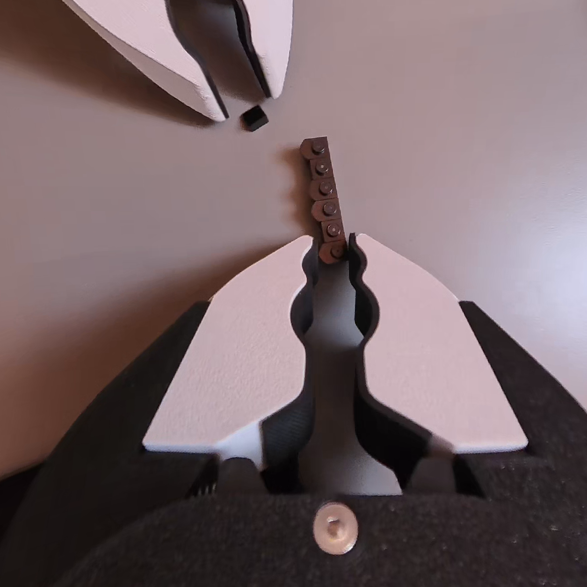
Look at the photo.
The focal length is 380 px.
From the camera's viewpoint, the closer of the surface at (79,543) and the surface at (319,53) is the surface at (79,543).
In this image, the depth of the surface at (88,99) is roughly 6.3 inches.
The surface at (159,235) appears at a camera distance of 6.2 inches.
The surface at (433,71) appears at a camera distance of 5.6 inches.
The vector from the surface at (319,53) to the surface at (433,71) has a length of 1.9 inches.
